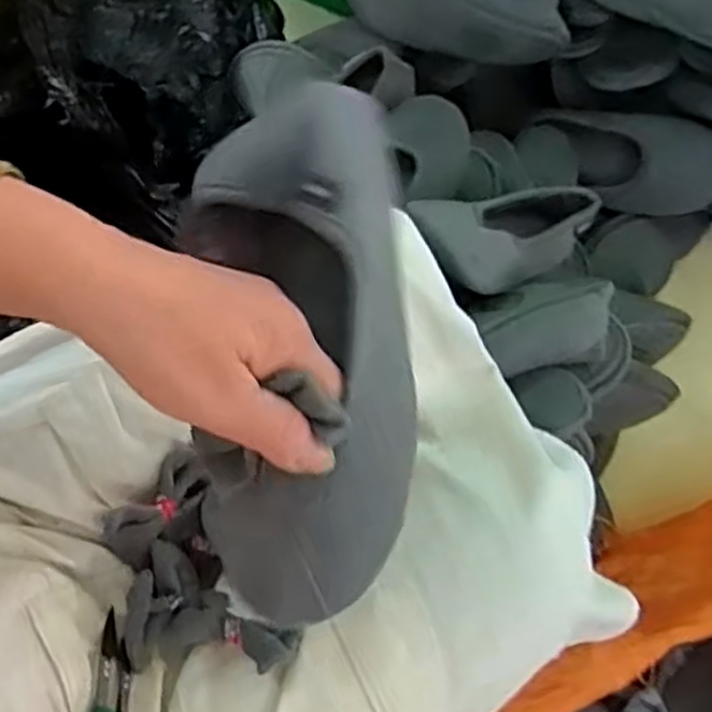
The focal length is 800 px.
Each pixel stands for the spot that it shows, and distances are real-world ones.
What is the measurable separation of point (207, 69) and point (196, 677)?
1.913 feet

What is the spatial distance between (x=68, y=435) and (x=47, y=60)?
1.349 ft

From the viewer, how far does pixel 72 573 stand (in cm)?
41.4

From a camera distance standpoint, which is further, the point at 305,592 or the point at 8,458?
the point at 8,458

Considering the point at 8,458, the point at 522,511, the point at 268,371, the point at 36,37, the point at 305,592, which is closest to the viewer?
the point at 268,371

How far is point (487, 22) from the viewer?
0.84m

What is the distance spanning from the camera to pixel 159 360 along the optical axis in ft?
0.95

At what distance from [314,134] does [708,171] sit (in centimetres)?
69.1

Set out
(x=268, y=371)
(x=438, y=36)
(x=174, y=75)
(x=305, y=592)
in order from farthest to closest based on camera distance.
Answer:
(x=438, y=36), (x=174, y=75), (x=305, y=592), (x=268, y=371)

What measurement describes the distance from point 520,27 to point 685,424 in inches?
20.70

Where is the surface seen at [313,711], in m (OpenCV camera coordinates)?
(-0.024, 0.183, 0.408)

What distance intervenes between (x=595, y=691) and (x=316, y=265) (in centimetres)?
51.1

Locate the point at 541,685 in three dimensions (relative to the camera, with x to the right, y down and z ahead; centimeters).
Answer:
(15.2, 28.1, 70.8)

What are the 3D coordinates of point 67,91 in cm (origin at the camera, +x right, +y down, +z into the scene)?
(-25.5, -23.2, 68.3)

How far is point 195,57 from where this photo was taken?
780 mm

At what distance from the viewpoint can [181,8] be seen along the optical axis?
80.7cm

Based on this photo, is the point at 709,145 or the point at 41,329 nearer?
the point at 41,329

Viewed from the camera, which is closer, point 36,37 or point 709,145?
point 36,37

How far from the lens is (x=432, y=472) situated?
47.6 centimetres

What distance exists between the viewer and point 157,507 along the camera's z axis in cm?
44.4

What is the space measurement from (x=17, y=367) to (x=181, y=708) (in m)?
0.21

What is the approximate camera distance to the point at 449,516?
18.44 inches

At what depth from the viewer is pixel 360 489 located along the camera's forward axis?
33.6 centimetres
